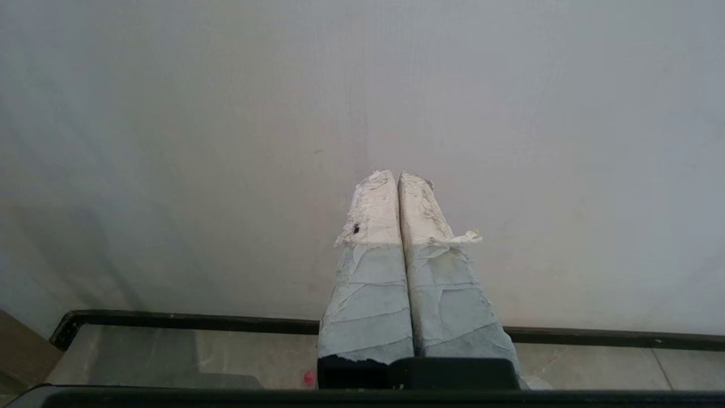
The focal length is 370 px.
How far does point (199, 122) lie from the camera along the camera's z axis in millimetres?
428

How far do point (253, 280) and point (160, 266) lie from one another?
0.16 m

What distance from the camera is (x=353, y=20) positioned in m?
0.34

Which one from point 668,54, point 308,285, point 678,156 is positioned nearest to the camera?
point 668,54

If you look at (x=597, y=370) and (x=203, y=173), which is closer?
(x=203, y=173)

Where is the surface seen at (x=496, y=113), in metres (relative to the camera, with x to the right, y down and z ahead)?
(0.147, -0.102, 0.401)

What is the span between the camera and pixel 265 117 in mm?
419

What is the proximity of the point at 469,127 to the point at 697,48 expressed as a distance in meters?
0.22

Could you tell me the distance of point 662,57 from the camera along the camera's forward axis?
1.156ft

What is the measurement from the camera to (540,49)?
35.0 cm

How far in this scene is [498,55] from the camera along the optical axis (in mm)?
356

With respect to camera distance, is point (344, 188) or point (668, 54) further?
point (344, 188)

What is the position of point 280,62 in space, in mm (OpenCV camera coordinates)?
(-83, -146, 372)

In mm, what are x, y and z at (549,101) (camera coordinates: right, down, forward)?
(199, -112, 389)

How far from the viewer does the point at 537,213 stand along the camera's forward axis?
50.9 centimetres

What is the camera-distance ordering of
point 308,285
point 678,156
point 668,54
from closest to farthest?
point 668,54 < point 678,156 < point 308,285

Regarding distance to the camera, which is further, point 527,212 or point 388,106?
point 527,212

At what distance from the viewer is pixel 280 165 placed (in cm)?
46.9

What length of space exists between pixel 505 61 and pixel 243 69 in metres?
0.27

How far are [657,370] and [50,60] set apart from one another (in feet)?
3.49

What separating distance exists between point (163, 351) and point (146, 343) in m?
0.05

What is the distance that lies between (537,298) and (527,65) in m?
0.46

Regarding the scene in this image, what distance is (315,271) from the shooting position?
63.4 centimetres
